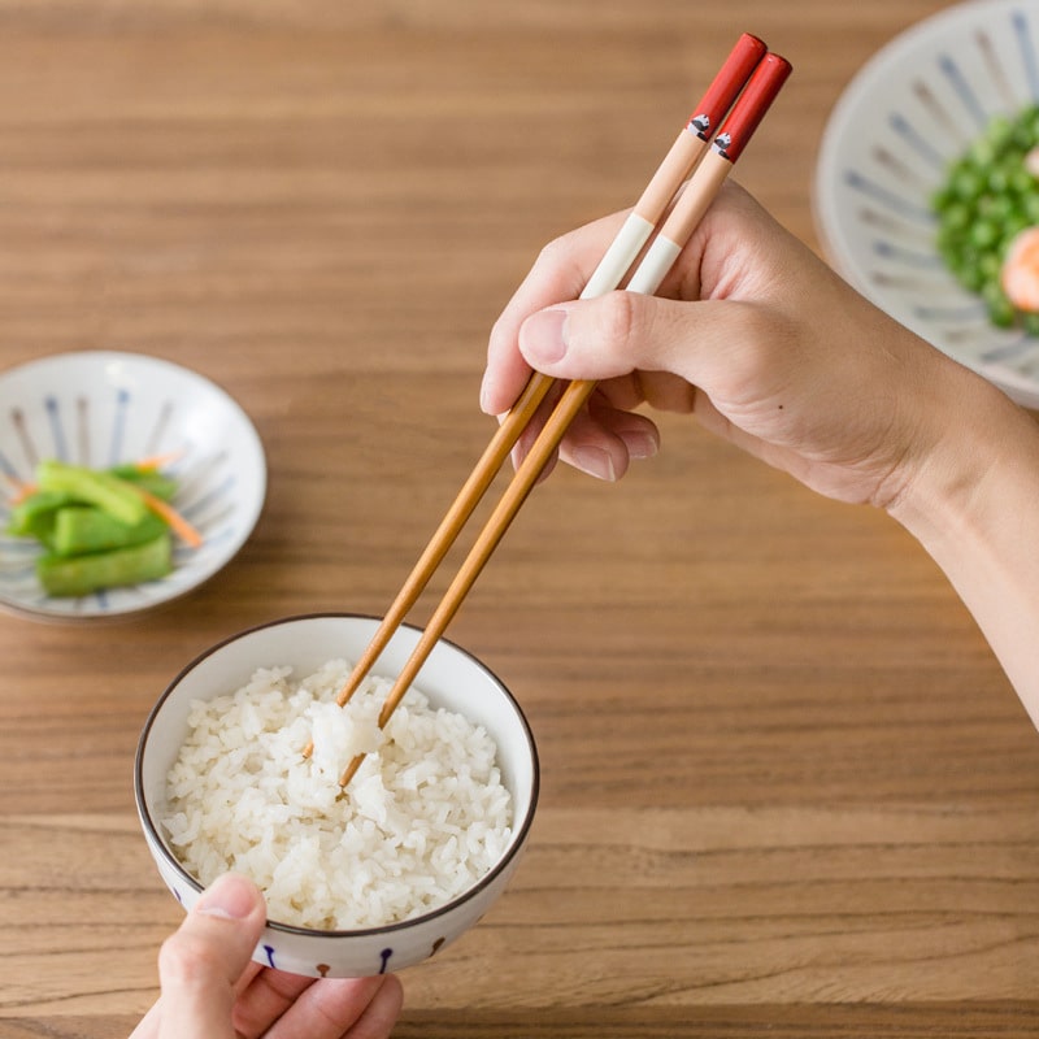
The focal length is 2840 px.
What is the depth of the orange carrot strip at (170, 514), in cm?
92.0
